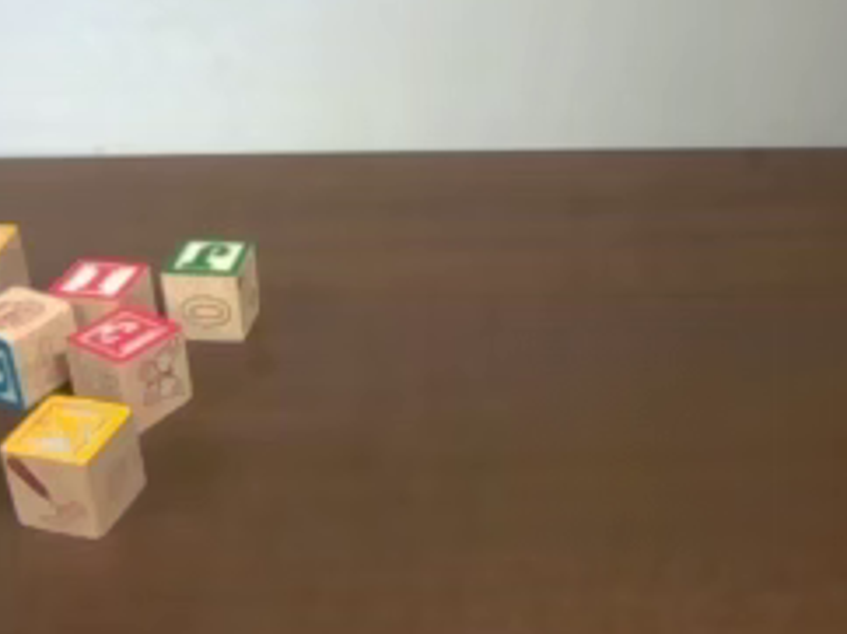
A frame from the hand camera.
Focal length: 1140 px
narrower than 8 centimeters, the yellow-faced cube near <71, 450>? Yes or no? Yes
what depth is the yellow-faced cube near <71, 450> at About 34.9 centimeters from the camera.
